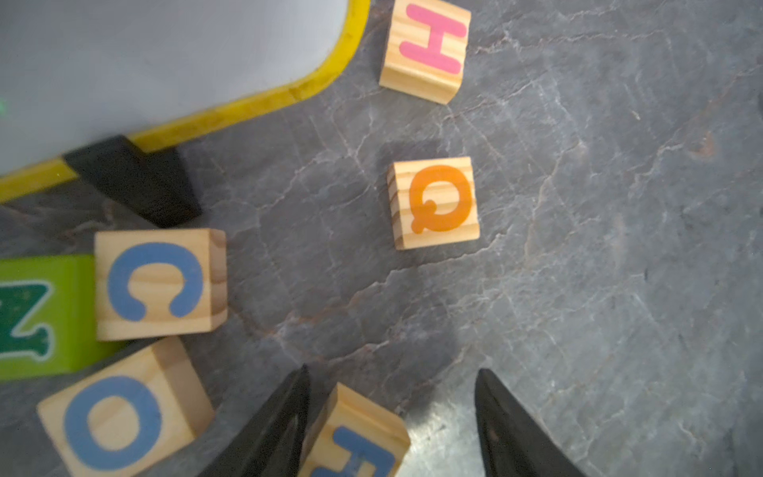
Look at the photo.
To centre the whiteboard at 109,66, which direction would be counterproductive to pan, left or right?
Right.
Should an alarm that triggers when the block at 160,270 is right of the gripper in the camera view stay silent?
Yes.
